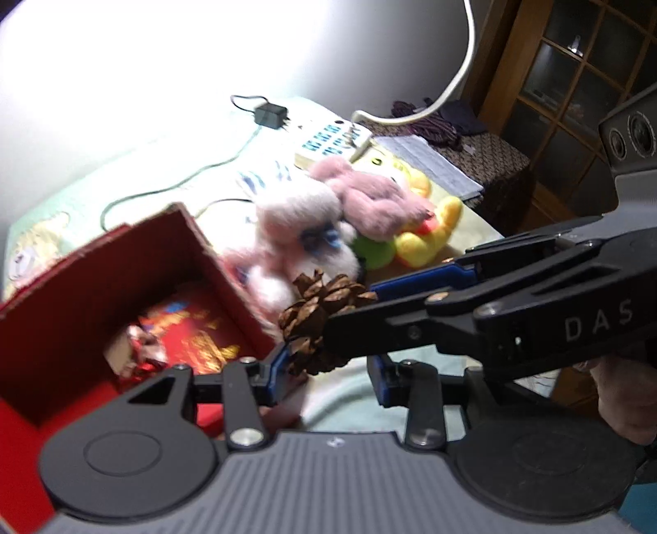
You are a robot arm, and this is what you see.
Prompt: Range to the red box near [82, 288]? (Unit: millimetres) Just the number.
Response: 202

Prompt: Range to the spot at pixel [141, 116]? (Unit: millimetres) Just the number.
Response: 452

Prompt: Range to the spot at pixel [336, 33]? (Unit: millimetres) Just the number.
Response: 608

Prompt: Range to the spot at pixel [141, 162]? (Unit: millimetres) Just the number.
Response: 471

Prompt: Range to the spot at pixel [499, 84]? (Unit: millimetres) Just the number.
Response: 1105

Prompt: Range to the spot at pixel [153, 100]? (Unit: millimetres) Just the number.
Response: 448

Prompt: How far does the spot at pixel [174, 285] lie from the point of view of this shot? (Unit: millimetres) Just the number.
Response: 289

